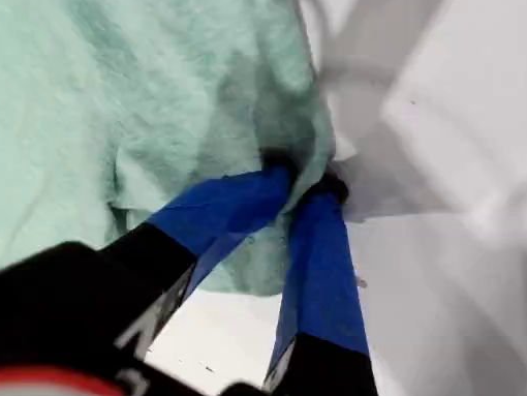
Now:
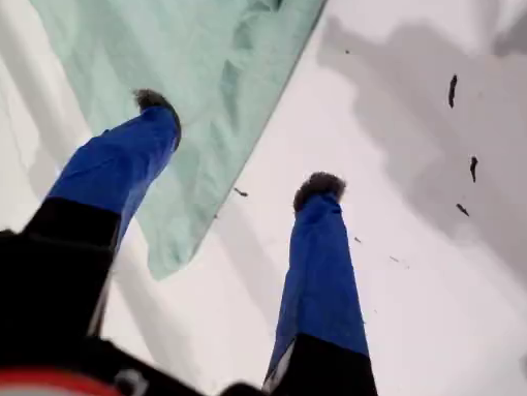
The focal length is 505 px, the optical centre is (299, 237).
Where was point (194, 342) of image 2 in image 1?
out of view
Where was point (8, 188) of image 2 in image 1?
out of view
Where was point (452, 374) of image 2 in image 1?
out of view
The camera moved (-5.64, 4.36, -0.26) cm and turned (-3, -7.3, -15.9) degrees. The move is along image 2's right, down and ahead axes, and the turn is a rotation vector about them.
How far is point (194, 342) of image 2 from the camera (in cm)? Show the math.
Same point in image 1: out of view, so can't triangulate
Depth by eye: about 39.3 cm
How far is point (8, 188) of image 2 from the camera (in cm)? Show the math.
Same point in image 1: out of view, so can't triangulate
Depth by eye: about 59.6 cm
